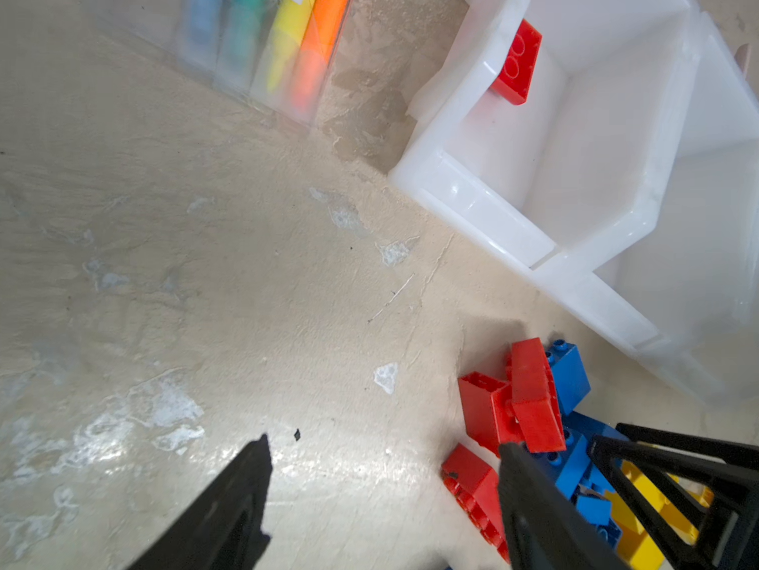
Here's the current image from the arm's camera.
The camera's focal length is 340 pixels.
Operator: Can you confirm the single red brick at [517, 64] lies to the right of the end effector?
Robot: yes
Operator: Along the gripper's forward direction, how far do the fingertips have left to the single red brick at [517, 64]? Reply in plain English.
Robot: The approach depth from the fingertips to the single red brick at [517, 64] is about 184 millimetres.
Operator: Gripper vs the single red brick at [517, 64] in the camera picture: move up or move down to point straight at it? Reply in plain English.
Robot: For the jaws to point directly at the single red brick at [517, 64], the camera frame direction is up.
